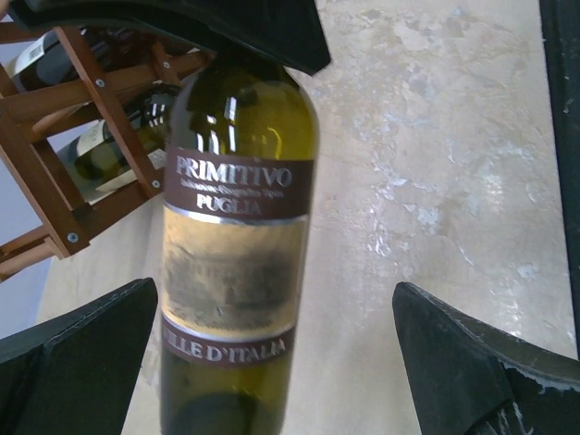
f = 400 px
the label at pixel column 235, row 238 camera range (meters) = 0.172
closer one (the bottle at pixel column 243, row 120, the wine rack) = bottle
the wine rack at pixel column 12, row 120 to the label at pixel column 235, row 238 dist (meters) = 0.234
